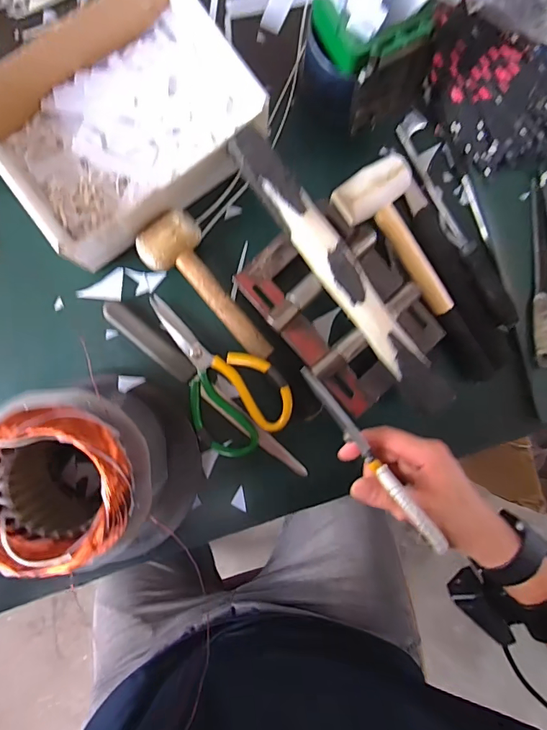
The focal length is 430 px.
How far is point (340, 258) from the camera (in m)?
0.39
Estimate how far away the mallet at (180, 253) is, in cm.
44.9
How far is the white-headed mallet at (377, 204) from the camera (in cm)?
45.7
